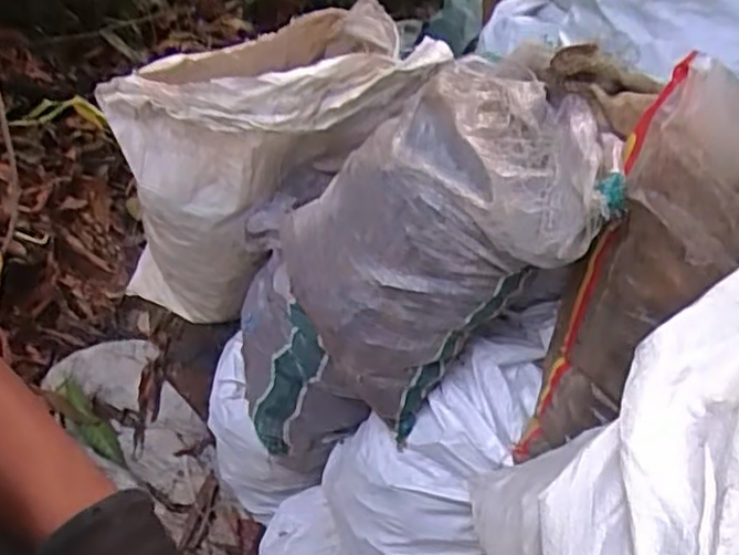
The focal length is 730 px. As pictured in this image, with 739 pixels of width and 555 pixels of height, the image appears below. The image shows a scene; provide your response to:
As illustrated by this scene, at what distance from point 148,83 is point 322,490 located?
23.74 inches

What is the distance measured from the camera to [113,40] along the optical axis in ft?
4.796

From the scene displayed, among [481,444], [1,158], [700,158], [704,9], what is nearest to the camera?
[700,158]

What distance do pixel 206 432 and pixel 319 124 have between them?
2.390 feet

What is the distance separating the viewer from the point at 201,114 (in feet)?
2.735

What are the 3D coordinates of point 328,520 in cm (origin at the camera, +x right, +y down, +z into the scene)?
(-5.8, 34.1, 102.2)

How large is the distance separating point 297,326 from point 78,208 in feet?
2.467

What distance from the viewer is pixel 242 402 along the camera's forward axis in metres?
1.071

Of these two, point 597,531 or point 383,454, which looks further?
point 383,454

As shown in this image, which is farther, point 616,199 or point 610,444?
point 616,199

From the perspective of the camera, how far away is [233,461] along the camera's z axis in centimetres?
114.7

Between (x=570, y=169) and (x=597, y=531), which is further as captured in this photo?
(x=570, y=169)

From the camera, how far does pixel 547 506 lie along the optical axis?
55.0 cm

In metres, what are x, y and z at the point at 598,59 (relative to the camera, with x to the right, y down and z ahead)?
(0.215, -0.205, 0.681)

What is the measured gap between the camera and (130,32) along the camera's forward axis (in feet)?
5.031

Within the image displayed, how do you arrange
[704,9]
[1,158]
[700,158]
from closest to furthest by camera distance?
[700,158] → [704,9] → [1,158]

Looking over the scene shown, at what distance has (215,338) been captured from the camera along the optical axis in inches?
55.41

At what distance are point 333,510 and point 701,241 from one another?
2.075 feet

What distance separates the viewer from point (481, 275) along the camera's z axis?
0.724 m

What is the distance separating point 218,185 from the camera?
931mm

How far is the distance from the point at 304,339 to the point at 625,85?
456 mm

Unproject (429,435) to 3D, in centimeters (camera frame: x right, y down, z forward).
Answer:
(6.8, 17.9, 82.5)

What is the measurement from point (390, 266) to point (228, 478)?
24.80 inches
